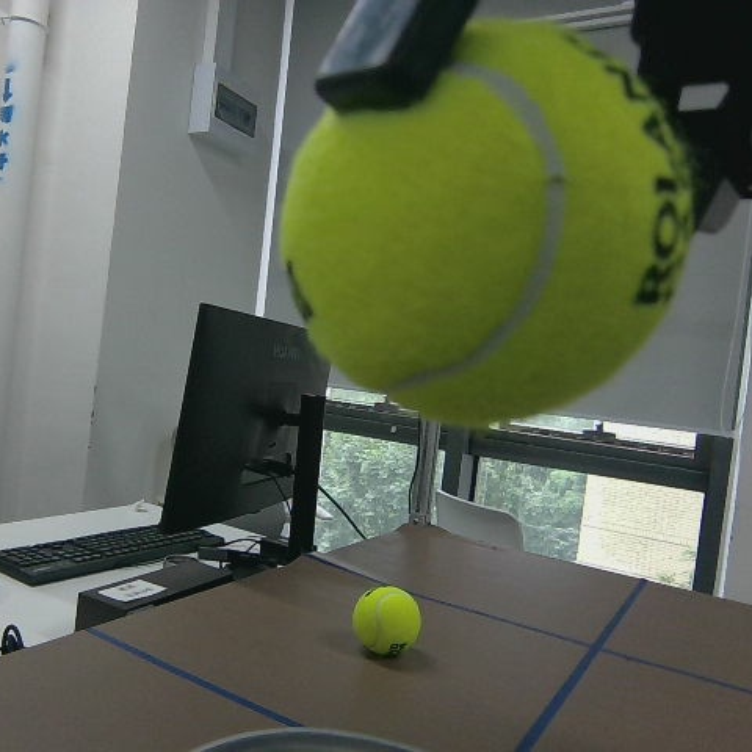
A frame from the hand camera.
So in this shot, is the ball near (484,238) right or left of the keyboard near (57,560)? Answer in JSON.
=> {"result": "right"}
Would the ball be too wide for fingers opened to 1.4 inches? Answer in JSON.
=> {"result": true}
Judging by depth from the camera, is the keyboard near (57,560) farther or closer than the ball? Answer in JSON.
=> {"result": "farther"}
